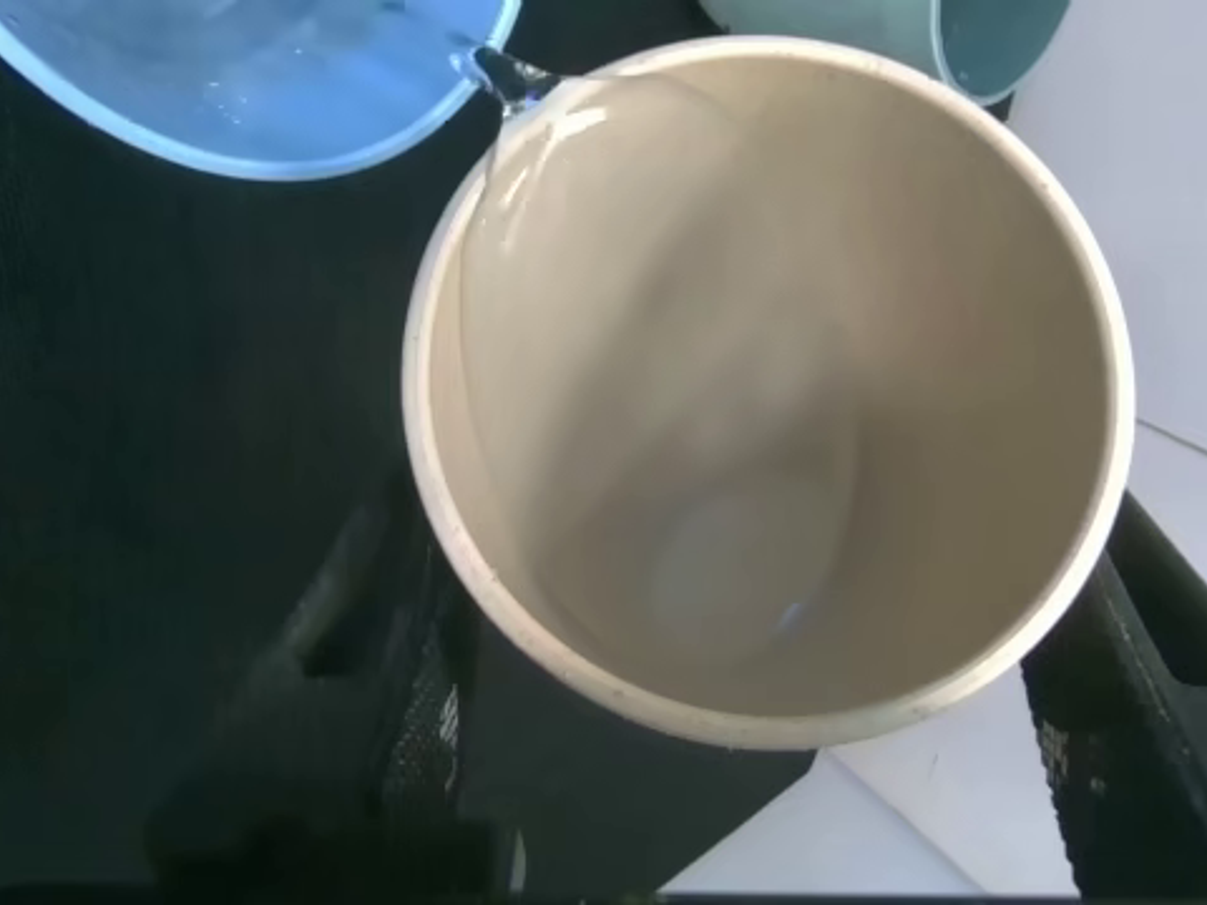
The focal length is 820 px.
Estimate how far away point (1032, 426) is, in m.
0.09
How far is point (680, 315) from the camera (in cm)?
11.7
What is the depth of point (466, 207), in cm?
8.2
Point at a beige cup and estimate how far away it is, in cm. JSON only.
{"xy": [773, 448], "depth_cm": 12.7}
